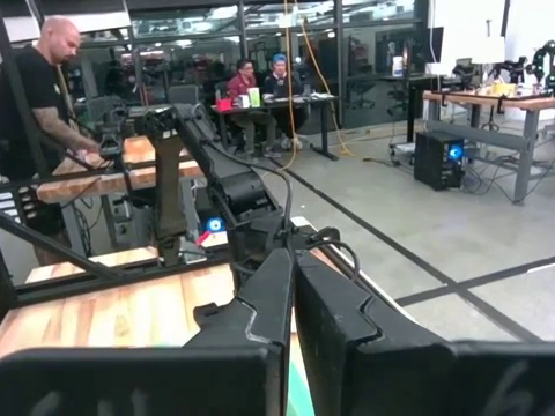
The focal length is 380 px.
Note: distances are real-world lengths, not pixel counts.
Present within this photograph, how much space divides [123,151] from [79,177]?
0.756 feet

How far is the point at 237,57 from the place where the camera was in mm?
4688

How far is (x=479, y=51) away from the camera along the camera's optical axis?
342.3 cm

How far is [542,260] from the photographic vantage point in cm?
239.1

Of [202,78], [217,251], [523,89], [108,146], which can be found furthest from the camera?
[202,78]

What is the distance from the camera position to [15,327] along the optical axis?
73.8cm

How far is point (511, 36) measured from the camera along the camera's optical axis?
3.603 metres

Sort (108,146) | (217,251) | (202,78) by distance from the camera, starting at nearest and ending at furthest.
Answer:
(217,251) → (108,146) → (202,78)

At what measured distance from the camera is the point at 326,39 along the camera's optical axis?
15.729 feet

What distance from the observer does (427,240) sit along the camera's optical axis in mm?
2741

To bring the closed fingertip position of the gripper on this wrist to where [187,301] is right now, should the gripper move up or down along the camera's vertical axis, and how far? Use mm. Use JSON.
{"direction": "down", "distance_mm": 179}

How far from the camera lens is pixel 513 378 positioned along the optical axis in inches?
1.46

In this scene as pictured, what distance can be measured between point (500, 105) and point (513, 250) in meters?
1.225

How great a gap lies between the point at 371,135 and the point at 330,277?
19.139 feet

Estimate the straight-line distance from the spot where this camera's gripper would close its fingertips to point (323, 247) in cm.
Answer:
86.8

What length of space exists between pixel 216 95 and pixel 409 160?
238.0 centimetres

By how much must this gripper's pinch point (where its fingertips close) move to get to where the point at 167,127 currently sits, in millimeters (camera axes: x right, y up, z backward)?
(-195, 155, -526)

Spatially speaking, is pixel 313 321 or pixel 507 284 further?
pixel 507 284

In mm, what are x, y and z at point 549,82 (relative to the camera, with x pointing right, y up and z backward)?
(2183, 1007, -3087)

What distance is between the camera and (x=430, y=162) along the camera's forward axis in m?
3.648

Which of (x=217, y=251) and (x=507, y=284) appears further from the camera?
(x=507, y=284)

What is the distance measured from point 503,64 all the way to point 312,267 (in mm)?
3963

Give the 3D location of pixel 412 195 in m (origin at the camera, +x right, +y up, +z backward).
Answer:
(1.253, 0.114, -3.570)

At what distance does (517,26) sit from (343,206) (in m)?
2.357

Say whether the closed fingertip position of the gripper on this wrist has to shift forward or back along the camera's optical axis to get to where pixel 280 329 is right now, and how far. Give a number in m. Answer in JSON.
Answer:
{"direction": "back", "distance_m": 0.046}

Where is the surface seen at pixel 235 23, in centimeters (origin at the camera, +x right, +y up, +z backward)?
(-52.0, 225.8, -456.9)

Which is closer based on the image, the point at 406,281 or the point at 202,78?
the point at 406,281
